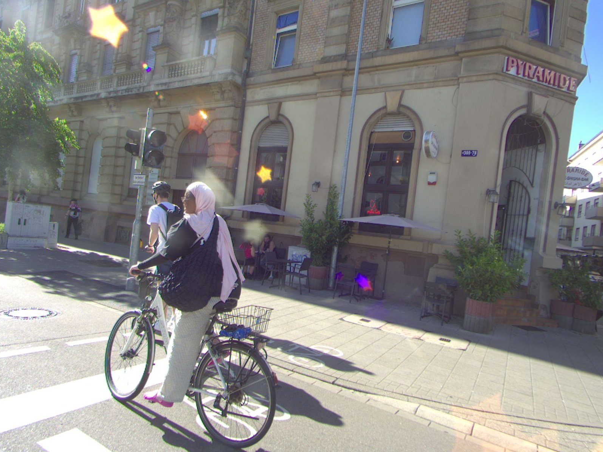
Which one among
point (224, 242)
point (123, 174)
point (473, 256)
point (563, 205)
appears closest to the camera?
point (224, 242)

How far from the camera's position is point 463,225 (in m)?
9.06

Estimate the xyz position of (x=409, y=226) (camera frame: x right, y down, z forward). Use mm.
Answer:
(2482, 26, 8570)

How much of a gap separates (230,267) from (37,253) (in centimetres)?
1140

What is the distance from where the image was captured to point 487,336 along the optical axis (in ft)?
23.5

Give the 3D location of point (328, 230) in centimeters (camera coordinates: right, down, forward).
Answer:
(74, 11, 1003)

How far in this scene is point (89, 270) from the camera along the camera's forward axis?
9547 mm

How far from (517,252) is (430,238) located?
8.75 ft

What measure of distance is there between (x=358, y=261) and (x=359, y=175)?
236 centimetres

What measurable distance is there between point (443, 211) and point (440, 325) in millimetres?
3068

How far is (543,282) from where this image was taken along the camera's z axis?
9418 mm

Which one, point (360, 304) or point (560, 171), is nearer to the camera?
point (360, 304)

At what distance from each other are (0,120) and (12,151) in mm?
941

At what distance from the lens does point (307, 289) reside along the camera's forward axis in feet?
32.9

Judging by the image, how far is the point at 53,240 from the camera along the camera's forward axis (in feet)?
42.3

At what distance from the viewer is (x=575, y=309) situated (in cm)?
904

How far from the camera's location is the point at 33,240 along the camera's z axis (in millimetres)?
12347

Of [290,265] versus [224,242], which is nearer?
[224,242]

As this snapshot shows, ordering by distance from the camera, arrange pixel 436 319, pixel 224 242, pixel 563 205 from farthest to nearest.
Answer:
pixel 563 205 > pixel 436 319 > pixel 224 242

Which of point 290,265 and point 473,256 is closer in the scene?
point 473,256

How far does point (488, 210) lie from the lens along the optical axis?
29.5 ft

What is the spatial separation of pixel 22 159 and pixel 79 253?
3402 mm

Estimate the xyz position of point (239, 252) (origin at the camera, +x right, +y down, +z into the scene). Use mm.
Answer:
(-461, 193, 2757)
